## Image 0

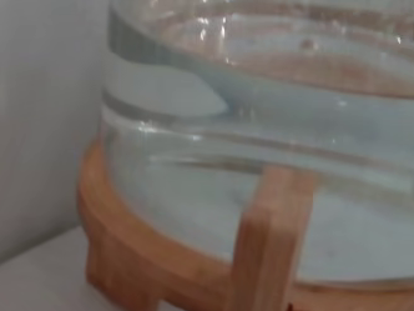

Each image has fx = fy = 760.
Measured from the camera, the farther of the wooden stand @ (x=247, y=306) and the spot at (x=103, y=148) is the spot at (x=103, y=148).
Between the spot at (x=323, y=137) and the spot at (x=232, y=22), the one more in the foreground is the spot at (x=323, y=137).
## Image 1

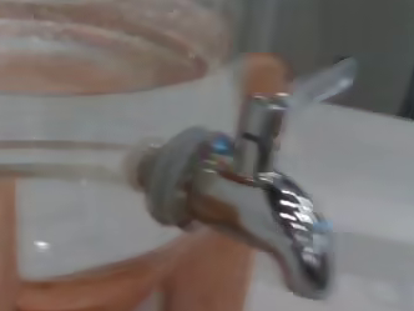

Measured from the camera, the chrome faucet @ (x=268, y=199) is 21.5 centimeters away.
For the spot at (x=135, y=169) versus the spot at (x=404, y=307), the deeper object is the spot at (x=404, y=307).
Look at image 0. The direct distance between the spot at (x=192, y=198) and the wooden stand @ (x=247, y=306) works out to 5.0 centimeters.
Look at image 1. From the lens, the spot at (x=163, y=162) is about 22.3 centimeters away.
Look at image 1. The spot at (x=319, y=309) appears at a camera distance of 40.2 centimeters.
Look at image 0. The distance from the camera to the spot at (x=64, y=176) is 41.5 centimeters.
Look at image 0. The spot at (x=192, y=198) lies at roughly 22.4 centimeters from the camera.
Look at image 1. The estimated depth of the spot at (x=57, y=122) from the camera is 20.5 centimeters.
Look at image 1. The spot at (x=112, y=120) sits 21.1 centimeters from the camera.
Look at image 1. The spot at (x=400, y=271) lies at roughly 44.4 centimeters from the camera.
